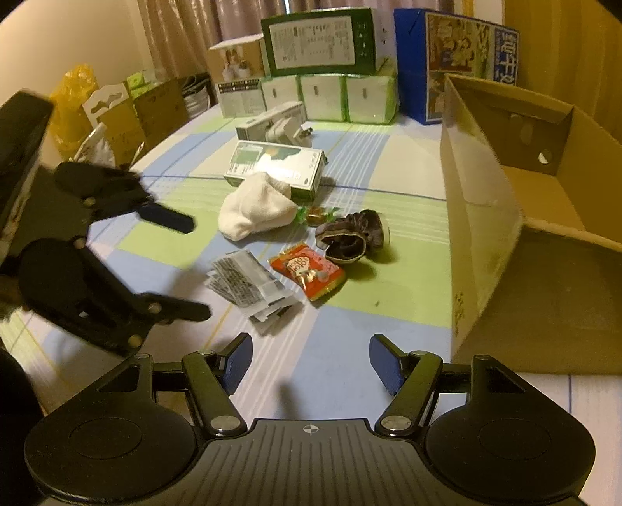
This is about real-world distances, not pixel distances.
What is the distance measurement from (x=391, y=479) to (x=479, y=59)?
63.3 centimetres

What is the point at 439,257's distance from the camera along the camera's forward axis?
10.11 inches

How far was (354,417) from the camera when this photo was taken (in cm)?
17.3

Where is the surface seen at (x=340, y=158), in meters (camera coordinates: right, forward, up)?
(0.044, 0.401, 0.160)

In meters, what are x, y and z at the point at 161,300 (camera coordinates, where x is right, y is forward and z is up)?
(-0.094, 0.168, -0.020)

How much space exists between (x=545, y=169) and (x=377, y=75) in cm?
31.9

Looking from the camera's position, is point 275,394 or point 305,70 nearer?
point 275,394

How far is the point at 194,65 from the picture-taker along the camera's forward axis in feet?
4.614

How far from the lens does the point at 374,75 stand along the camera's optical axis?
411 millimetres

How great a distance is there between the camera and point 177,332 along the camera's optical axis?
0.233 metres

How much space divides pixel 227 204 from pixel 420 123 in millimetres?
393

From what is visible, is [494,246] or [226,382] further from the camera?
[494,246]

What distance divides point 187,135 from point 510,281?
666mm

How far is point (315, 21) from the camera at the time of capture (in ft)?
1.183

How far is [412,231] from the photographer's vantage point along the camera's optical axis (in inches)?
11.22

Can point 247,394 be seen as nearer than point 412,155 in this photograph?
Yes

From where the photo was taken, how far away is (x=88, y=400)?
5.3 centimetres

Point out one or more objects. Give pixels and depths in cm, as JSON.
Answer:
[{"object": "white plug adapter", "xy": [288, 130], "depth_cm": 35.9}, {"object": "green-wrapped candy", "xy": [317, 214], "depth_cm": 29.9}, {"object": "green-and-white carton", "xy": [276, 167], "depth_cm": 32.8}, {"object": "open cardboard box", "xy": [505, 195], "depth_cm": 11.2}, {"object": "red snack packet", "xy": [309, 273], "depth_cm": 24.1}, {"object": "blue box", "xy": [447, 58], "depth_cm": 37.1}]
